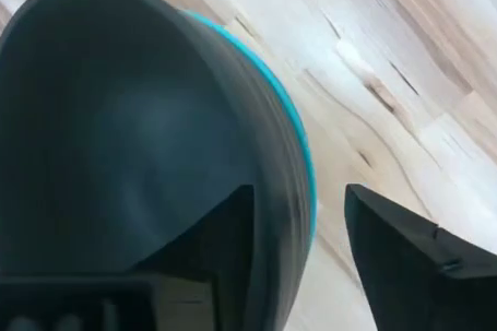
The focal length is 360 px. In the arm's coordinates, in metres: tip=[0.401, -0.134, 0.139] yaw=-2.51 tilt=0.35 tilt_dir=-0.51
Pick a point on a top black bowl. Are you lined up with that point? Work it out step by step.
Top black bowl: pixel (123, 125)
Where the gripper would land: (311, 153)
Offset right in the image ≈ -0.084 m
Offset up in the image ≈ 0.022 m
Image right, in the arm's axes = (cos(yaw), sin(yaw)) = (cos(-2.51), sin(-2.51)) = (-0.807, -0.590)
Image up, in the arm's axes = (-sin(yaw), cos(yaw)) = (0.590, -0.807)
Move = offset right × image right + offset up × image up = -0.084 × (-0.807, -0.590) + 0.022 × (0.590, -0.807) = (0.081, 0.032) m
Target = tip + move = (0.401, -0.134) + (0.081, 0.032) = (0.482, -0.102) m
Length of the move = √(0.081² + 0.032²) = 0.087 m
Lined up (within 0.02 m)? 0.087 ≥ 0.02, so no
